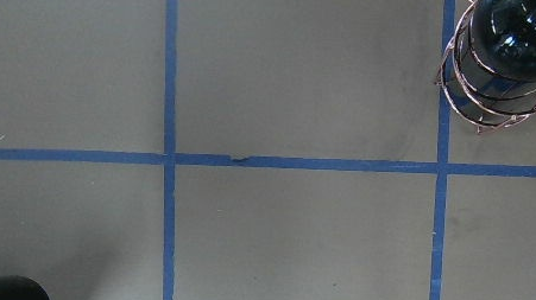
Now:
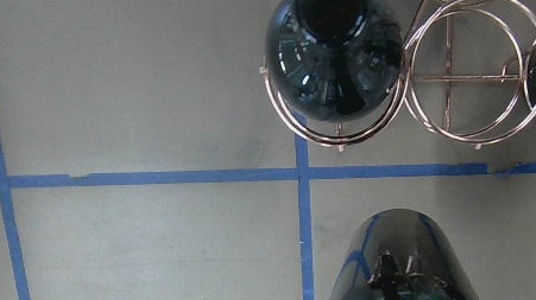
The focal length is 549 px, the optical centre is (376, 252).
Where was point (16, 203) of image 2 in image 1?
[177, 178]
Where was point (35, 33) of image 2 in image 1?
[222, 30]
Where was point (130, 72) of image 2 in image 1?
[299, 69]
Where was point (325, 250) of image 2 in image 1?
[455, 242]
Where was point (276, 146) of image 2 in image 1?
[420, 142]
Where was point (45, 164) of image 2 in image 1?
[211, 144]
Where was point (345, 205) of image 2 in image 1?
[478, 200]
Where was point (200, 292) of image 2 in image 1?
[333, 275]
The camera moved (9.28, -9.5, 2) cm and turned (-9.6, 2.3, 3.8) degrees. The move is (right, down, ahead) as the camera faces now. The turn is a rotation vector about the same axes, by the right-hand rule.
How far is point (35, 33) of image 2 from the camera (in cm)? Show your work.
Match in image 1: (222, 30)
Lens distortion: small
Corrected for the turn = (222, 30) rotated by (9.6, -2.3, -3.8) degrees = (164, -77)
Parallax in x = 164 − 35 = 129 px
Pixels from centre = 164 − 376 = -212 px
Depth = (focal length × move right − pixels from centre × move ahead) / parallax = (549 × 9.28 − (-212) × 2) / 129 = (5094.72 − (-424)) / 129 = 5518.72 / 129 = 42.8 cm
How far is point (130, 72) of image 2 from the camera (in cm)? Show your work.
Match in image 1: (299, 69)
Lens distortion: small
Corrected for the turn = (299, 69) rotated by (9.6, -2.3, -3.8) degrees = (254, -35)
Parallax in x = 254 − 130 = 124 px
Pixels from centre = 254 − 376 = -122 px
Depth = (focal length × move right − pixels from centre × move ahead) / parallax = (549 × 9.28 − (-122) × 2) / 124 = (5094.72 − (-244)) / 124 = 5338.72 / 124 = 43.1 cm
